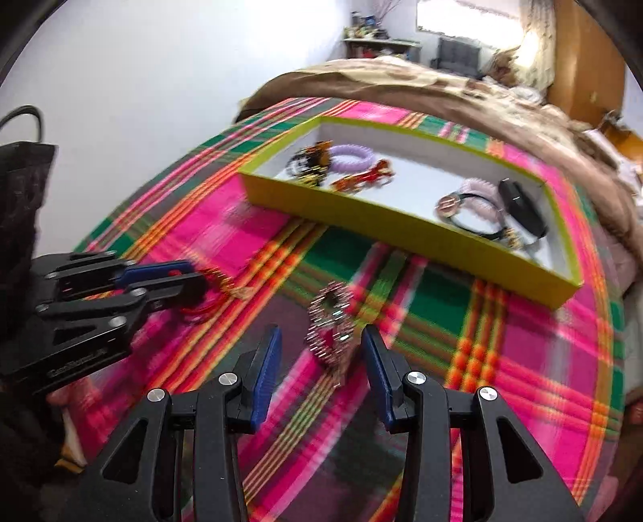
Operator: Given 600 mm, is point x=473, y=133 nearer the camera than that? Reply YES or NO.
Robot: YES
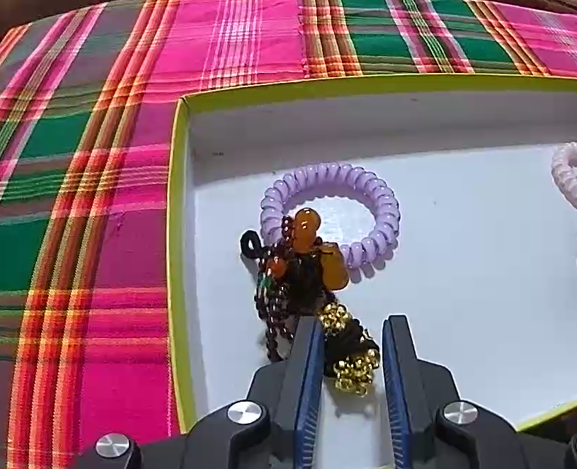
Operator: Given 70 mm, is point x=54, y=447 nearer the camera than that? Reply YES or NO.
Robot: NO
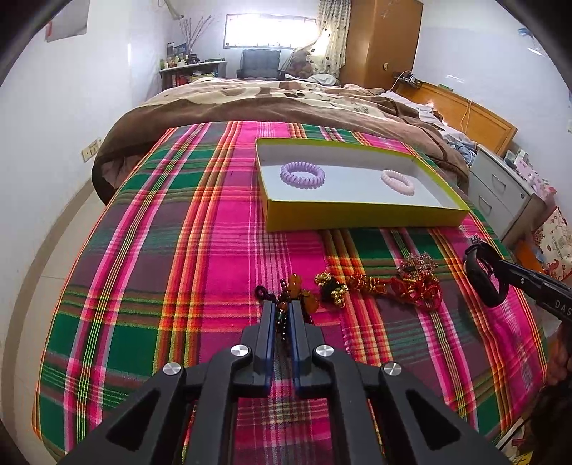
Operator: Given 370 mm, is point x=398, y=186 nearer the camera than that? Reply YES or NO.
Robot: YES
